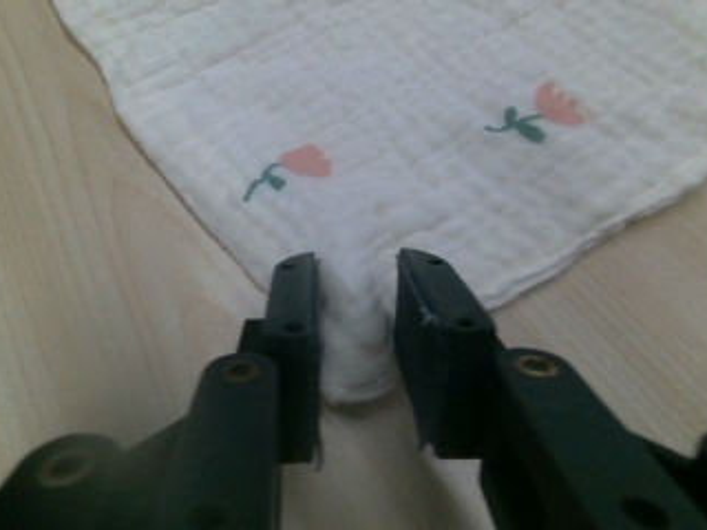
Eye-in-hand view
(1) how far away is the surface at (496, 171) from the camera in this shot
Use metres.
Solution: 0.133
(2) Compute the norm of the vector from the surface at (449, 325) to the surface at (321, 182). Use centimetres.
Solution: 6.9
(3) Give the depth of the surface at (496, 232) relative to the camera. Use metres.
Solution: 0.124
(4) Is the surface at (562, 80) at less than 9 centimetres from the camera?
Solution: No.
